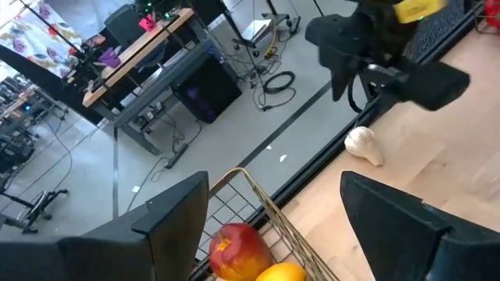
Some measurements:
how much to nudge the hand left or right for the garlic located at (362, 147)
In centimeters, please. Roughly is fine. 15 to the right
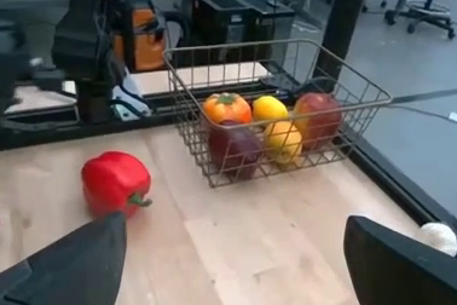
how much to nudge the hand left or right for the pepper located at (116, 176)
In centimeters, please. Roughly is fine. 11 to the left
